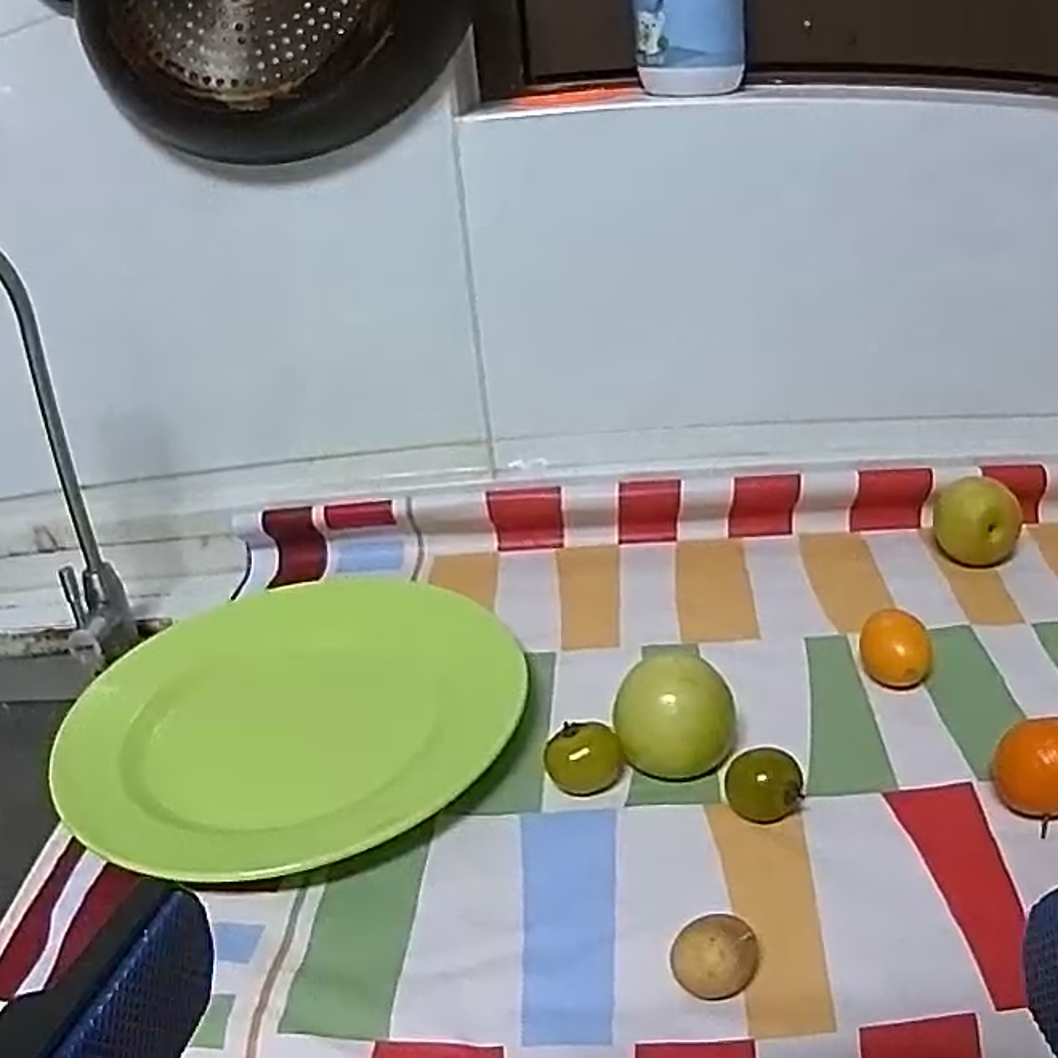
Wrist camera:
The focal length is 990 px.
Which lies at a shorter distance from the camera: the larger orange fruit @ (1050, 760) or the green plate? Reply in plain English.
Of the larger orange fruit @ (1050, 760) and the green plate, the shallower in depth is the larger orange fruit.
What's the large green fruit @ (677, 709)'s width? Reply in plain English.
The breadth of the large green fruit @ (677, 709) is about 0.047m.
From where this photo was taken, how far away is the large green fruit @ (677, 709)? Reply in plain English.
Relative to the camera, the large green fruit @ (677, 709) sits at a depth of 0.372m.
